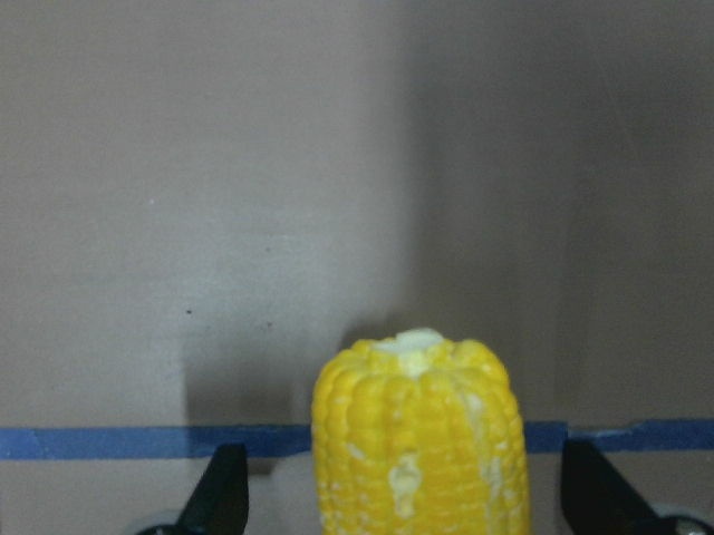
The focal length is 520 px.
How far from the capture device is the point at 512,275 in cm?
15.0

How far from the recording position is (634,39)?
145 millimetres

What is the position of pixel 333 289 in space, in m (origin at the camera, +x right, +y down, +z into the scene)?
(-0.008, 0.006, 0.150)

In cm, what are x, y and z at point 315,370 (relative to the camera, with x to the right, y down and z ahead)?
(-1.3, 3.0, 15.2)

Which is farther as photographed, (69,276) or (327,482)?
(69,276)

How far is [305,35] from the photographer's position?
5.65 inches

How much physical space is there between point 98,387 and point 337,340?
0.235ft

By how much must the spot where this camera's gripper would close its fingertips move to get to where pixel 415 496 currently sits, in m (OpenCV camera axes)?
(-0.001, -0.011, -0.055)

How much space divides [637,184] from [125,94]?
0.147 m

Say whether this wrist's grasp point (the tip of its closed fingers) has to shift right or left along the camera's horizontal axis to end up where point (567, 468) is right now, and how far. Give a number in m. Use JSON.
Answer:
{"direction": "right", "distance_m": 0.044}

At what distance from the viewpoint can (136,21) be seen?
5.62 inches

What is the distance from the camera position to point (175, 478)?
0.155m

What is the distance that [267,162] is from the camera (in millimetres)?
147

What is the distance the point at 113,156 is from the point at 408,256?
89mm

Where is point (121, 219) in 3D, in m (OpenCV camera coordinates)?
(-0.068, -0.014, 0.148)

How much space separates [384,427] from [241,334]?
0.061m

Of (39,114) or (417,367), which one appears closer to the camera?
(417,367)

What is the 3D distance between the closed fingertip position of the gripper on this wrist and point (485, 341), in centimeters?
4.5

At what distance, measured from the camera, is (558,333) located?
15.2 centimetres

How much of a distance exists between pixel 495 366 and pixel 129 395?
0.105 metres

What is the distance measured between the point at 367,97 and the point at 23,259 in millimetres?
109

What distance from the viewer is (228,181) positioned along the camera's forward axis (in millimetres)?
147

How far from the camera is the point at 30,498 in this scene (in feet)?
0.509
